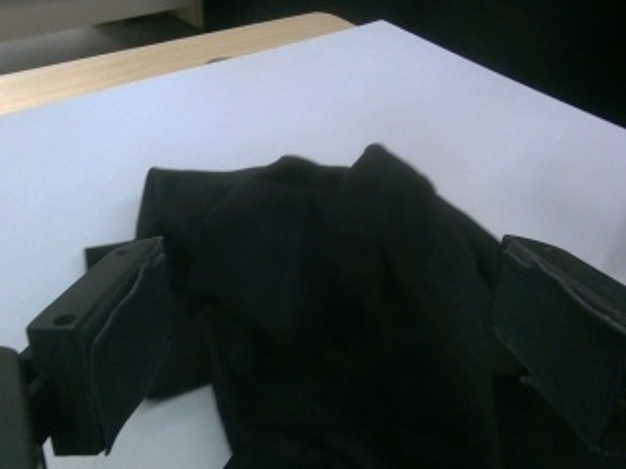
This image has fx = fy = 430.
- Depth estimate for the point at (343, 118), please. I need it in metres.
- The depth is 0.377 metres.
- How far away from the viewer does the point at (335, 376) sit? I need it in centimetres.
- Close to 15.6 centimetres.
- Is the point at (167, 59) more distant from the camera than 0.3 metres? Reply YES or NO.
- YES.
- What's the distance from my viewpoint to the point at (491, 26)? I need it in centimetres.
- Close to 83.9 centimetres.
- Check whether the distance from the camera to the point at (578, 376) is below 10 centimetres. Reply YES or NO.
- YES.
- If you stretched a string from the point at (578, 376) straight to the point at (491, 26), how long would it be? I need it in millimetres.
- Around 931 millimetres.
